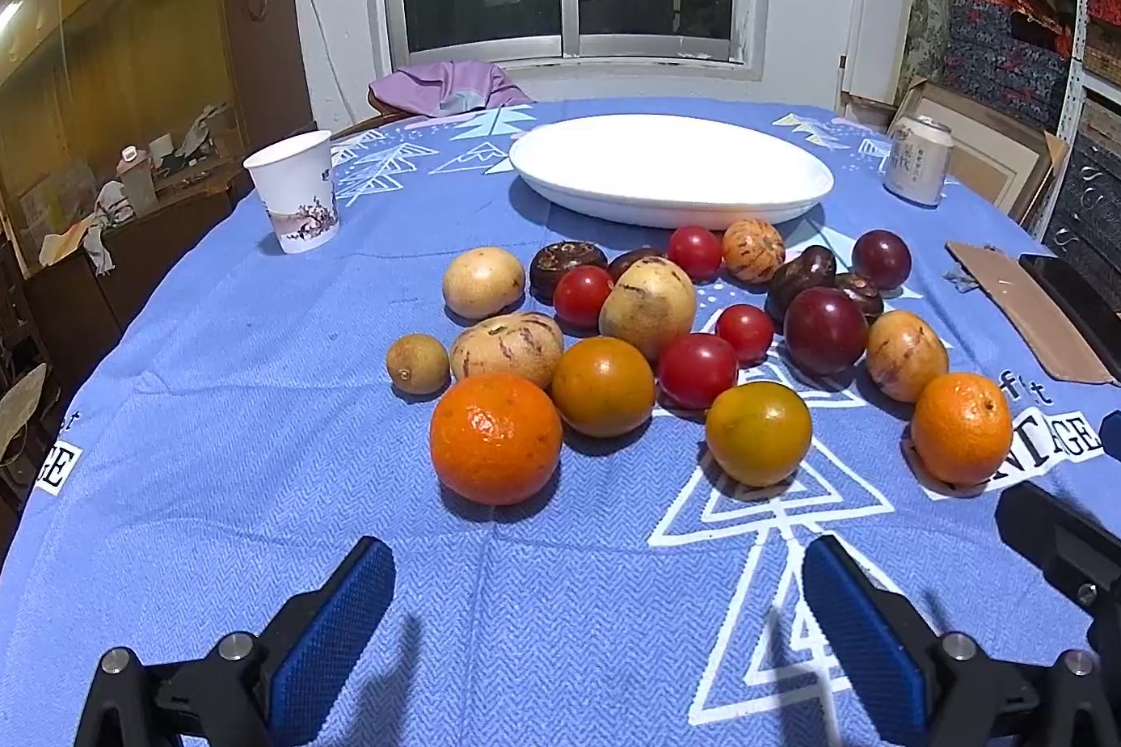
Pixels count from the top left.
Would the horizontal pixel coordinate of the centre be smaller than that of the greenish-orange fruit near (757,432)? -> Yes.
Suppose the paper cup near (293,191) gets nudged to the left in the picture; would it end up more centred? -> No.
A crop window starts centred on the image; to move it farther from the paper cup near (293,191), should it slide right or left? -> Right.
